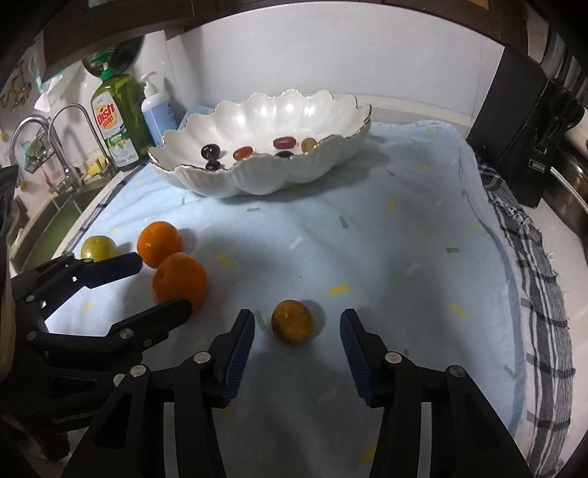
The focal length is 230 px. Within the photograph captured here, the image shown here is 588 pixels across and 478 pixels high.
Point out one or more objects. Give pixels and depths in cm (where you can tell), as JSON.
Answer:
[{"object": "small yellow-orange fruit", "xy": [292, 321], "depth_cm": 12.6}, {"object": "white scalloped bowl", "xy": [257, 180], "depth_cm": 17.8}, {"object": "checked towel", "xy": [533, 275]}]

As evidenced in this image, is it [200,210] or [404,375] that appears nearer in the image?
[404,375]

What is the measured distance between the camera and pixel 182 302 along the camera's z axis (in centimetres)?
12.1

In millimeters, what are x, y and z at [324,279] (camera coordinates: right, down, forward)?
(20, 19, 162)

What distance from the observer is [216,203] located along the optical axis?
23.7 cm

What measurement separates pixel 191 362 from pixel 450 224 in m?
0.232

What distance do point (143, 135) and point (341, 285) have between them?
48.0 cm

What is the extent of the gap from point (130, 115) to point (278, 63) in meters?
0.302

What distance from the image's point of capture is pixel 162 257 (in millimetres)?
173

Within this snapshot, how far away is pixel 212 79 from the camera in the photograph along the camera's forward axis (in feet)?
1.057

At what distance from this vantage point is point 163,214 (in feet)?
0.782

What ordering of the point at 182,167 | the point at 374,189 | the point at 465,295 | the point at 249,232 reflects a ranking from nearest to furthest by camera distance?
the point at 465,295 < the point at 182,167 < the point at 249,232 < the point at 374,189

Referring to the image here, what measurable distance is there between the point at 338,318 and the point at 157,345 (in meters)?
0.136

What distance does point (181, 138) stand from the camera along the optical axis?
281mm

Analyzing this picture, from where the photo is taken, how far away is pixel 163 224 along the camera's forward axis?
0.179 metres

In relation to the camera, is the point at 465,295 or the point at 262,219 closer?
the point at 465,295

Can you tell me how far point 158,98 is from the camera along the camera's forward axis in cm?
30.3

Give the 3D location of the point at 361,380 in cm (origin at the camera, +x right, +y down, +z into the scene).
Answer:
(2.5, 4.9, 7.6)
